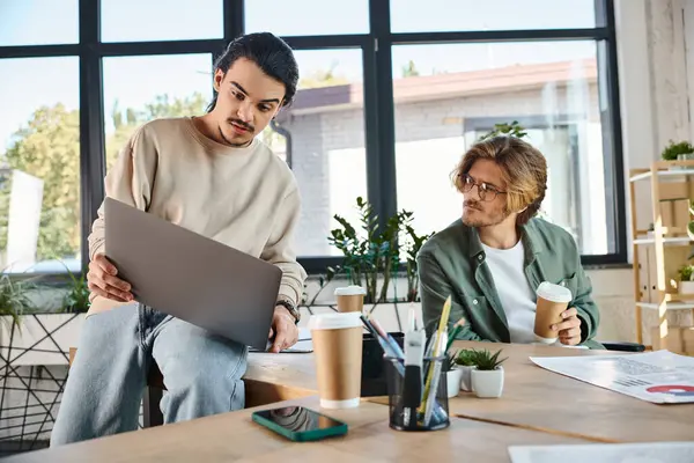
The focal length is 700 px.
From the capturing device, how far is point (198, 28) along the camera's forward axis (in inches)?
174

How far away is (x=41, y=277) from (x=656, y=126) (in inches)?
152

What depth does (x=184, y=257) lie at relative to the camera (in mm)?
1293

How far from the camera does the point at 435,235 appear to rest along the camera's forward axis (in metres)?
2.11

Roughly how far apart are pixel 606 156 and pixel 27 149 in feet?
11.9

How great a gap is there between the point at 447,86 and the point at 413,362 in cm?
385

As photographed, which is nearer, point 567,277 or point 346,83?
point 567,277

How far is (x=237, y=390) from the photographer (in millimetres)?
1326

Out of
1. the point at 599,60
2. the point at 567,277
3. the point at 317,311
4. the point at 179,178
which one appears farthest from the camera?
the point at 599,60

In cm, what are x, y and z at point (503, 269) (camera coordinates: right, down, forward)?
(47, 11, 212)

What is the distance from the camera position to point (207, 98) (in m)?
4.41

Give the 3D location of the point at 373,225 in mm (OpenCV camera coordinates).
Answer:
(159, -39, 4297)

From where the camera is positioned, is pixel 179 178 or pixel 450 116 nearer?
pixel 179 178

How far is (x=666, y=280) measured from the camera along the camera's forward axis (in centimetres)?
401

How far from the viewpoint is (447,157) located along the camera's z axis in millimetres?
4465

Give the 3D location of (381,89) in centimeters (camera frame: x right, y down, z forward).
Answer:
(21, -89, 442)

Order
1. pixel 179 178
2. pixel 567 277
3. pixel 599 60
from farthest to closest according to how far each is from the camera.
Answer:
pixel 599 60 > pixel 567 277 > pixel 179 178

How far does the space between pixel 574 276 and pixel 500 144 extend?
472 millimetres

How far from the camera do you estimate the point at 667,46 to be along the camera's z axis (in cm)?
443

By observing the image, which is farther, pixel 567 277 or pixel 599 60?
pixel 599 60

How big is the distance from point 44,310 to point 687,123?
13.1ft

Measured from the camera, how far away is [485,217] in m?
2.11

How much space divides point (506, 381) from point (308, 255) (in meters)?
3.23
